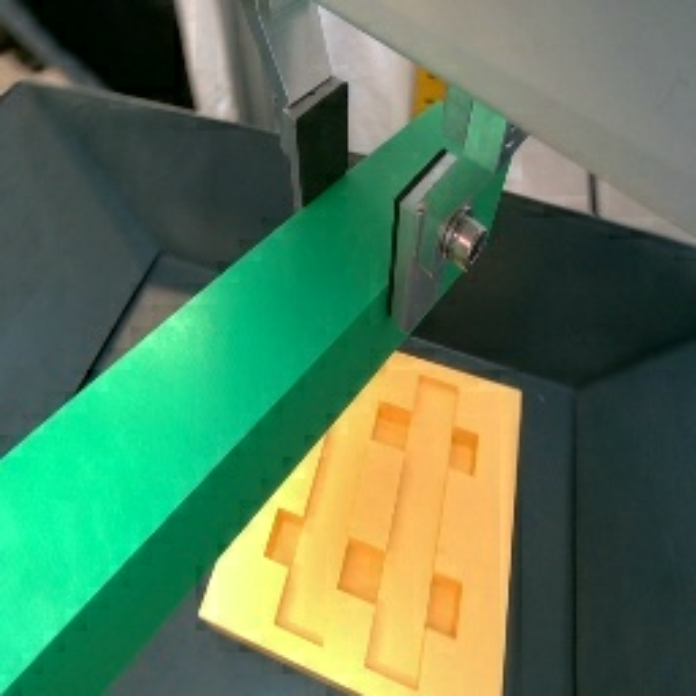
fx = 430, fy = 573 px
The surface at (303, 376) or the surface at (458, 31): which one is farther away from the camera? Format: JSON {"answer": "surface at (303, 376)"}
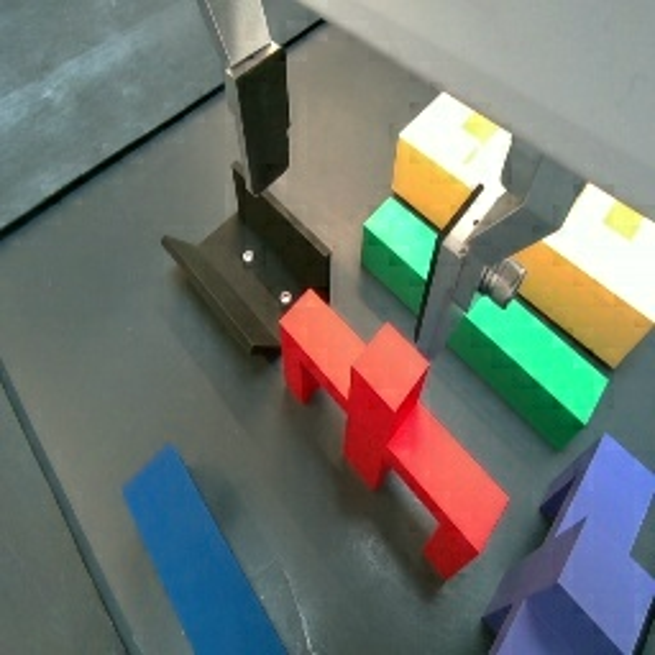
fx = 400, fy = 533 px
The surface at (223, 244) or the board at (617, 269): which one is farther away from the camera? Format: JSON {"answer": "surface at (223, 244)"}
